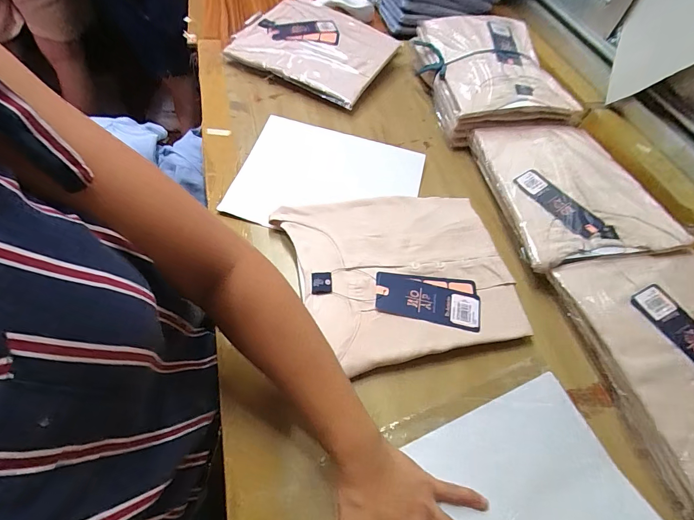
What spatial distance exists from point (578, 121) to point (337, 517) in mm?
655

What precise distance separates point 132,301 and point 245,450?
19.7cm

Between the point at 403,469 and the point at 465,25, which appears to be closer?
the point at 403,469

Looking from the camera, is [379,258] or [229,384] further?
[379,258]

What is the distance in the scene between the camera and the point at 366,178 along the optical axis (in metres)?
0.620

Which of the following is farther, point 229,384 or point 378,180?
point 378,180

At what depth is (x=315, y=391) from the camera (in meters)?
0.294

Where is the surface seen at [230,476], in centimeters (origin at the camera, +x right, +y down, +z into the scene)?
(-10.1, 18.8, 31.9)

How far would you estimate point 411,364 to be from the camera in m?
0.386

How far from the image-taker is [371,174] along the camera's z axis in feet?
2.004

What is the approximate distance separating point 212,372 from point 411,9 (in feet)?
2.699

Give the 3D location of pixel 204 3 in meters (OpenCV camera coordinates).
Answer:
(-0.337, -0.608, 0.854)

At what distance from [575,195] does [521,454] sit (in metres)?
0.343

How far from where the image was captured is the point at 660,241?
448 mm

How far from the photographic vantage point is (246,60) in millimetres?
629

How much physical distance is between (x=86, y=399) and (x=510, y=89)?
62.6cm

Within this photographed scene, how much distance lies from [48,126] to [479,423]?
40.0cm

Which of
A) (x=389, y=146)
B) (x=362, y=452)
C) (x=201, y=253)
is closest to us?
(x=201, y=253)

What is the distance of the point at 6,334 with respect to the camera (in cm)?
14.5

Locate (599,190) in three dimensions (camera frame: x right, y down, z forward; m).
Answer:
(0.357, -0.098, 0.498)

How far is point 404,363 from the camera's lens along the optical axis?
0.382 m

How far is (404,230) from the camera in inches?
17.62

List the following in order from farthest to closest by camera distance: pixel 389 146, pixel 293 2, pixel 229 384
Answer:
pixel 293 2, pixel 389 146, pixel 229 384
